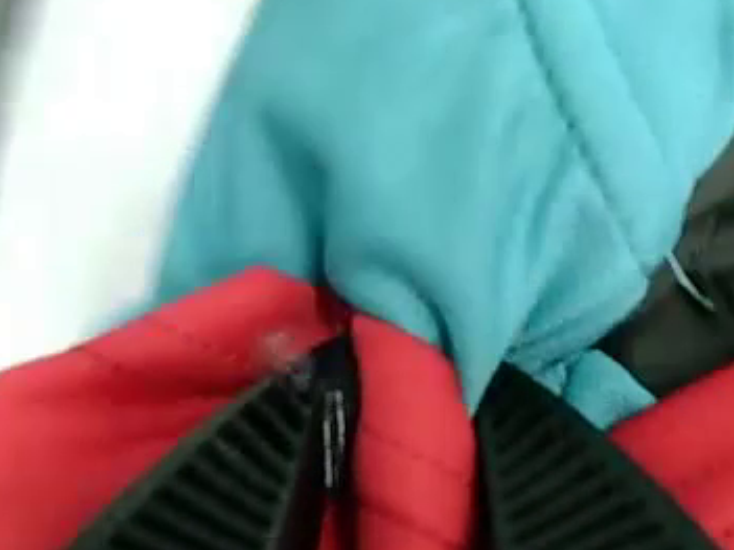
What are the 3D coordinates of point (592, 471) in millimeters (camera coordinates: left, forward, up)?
(-25, 104, -22)

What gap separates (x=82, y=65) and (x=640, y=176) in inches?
7.34

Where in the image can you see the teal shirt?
(467, 132)

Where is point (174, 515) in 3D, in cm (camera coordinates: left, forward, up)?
(1.9, 9.8, -2.4)

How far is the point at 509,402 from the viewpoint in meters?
0.12

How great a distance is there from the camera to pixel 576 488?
0.332 feet

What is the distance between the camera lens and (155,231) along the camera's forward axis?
0.24 metres

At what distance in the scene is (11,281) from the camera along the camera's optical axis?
0.885ft

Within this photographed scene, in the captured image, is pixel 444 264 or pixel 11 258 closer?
pixel 444 264

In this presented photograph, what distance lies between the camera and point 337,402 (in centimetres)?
12.2

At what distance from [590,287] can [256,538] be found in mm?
55

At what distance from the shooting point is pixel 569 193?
0.12 metres

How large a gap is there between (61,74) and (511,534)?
8.37 inches

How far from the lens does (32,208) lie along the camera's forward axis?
10.55 inches

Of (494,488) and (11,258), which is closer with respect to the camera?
(494,488)

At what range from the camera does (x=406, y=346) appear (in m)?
0.12

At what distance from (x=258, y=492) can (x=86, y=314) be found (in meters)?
0.16
